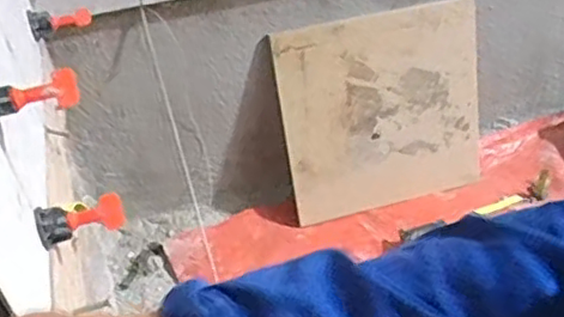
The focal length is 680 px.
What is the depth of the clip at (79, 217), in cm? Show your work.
Edges: (37, 231), (123, 207)
True size ≈ 6.7 cm
Apparent size = sqrt((123 - 37)^2 + (231 - 207)^2) = 89 px
Distance = focal length * true size / apparent size = 680 * 6.7 / 89 = 51.2 cm
